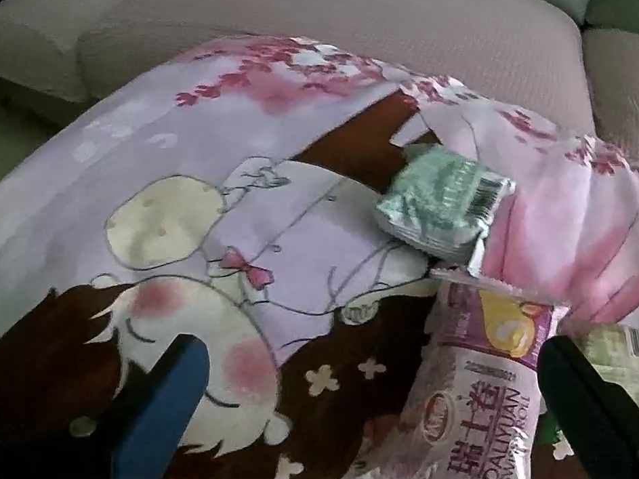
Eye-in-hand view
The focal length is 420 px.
Input: When the purple Swiss-roll packet at (474, 408) is dragged toward the photo's centre, which side of it leads, left or right? Format: JSON
Output: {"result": "left"}
Input: Suppose the robot wants the purple Swiss-roll packet at (474, 408) dead centre in its view. Should it rotate the camera left or right? Format: JSON
Output: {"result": "right"}
Input: For which would a laser rangefinder at the camera measure a longer light flight time: the green-and-white packet at (440, 204) or the purple Swiss-roll packet at (474, 408)? Format: JSON
Output: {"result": "the green-and-white packet"}
Input: Suppose a person claims the green-and-white packet at (440, 204) is closer to the lens than the purple Swiss-roll packet at (474, 408). Is that person wrong or right? Format: JSON
Output: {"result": "wrong"}
